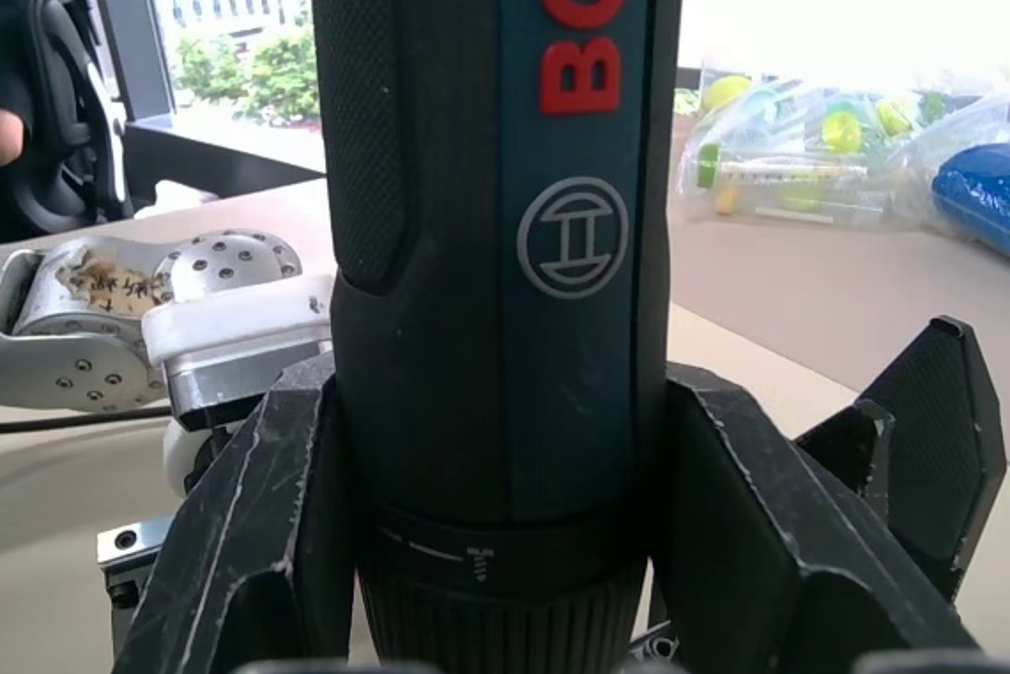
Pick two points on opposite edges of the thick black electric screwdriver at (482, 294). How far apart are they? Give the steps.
Real size ≈ 3.4 cm
Endpoints: (336, 294), (667, 294)
Apparent size = 667 - 336 = 331 px
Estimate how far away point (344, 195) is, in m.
0.067
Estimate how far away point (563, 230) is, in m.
0.062
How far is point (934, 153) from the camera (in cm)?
46.8
